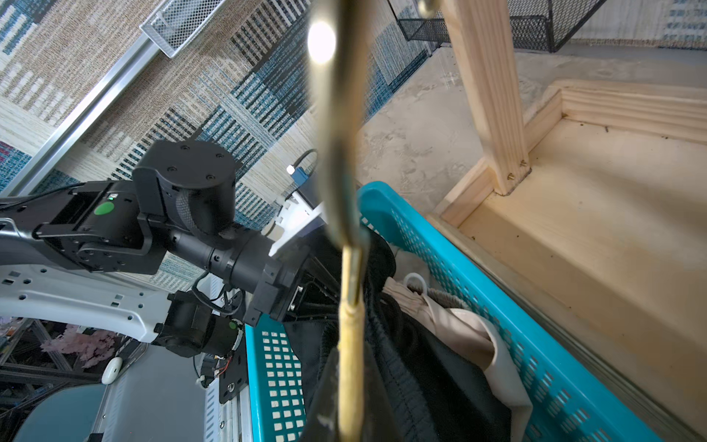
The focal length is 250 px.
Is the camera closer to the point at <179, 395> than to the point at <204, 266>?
Nope
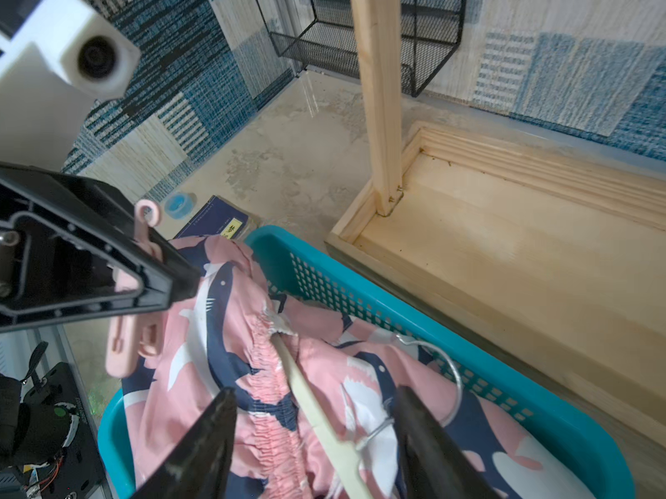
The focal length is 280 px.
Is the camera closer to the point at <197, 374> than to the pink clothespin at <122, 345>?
Nope
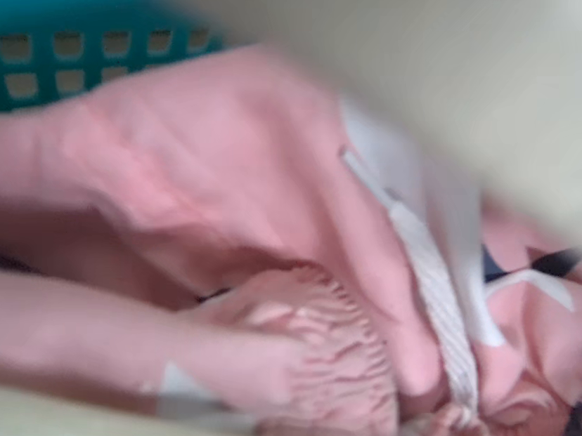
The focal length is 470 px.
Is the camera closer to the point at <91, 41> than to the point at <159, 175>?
Nope
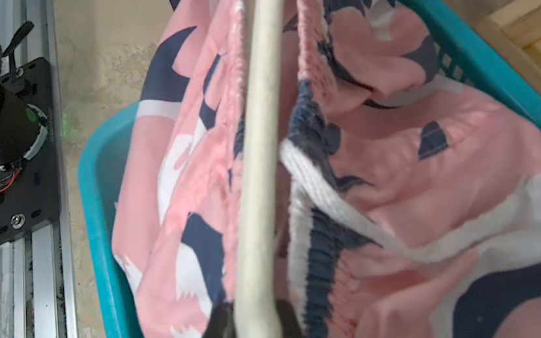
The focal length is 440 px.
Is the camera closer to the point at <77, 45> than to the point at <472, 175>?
Nope
